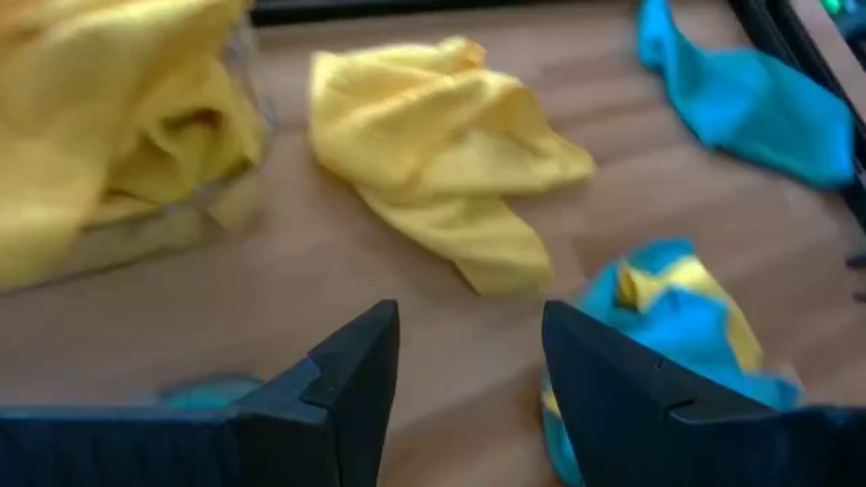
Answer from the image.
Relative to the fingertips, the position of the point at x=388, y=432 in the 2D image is lower.
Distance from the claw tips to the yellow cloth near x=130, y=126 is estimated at 20.2 centimeters.
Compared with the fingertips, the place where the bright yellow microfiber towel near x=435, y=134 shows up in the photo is higher.
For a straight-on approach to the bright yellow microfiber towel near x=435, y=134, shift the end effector 1.2 centimeters left and 2.2 centimeters up.
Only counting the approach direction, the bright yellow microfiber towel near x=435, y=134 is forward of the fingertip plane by 24.8 centimeters.
